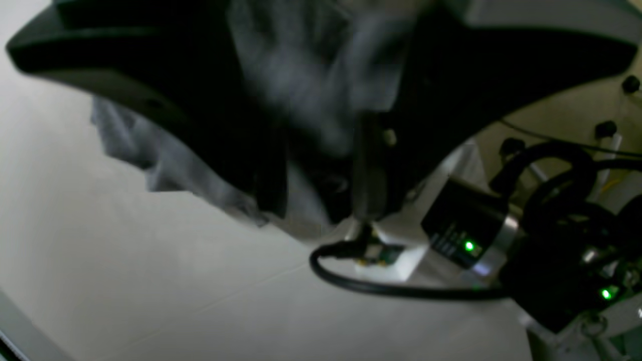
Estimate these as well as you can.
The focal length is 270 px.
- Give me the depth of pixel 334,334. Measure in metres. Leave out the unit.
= 0.378
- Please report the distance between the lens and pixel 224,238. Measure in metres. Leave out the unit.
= 0.299
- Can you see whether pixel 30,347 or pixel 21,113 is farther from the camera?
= pixel 30,347
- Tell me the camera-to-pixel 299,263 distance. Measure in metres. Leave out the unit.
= 0.322
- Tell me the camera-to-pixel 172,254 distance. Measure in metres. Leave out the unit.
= 0.301
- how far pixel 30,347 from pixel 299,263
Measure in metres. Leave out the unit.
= 0.393
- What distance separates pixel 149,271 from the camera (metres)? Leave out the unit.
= 0.308
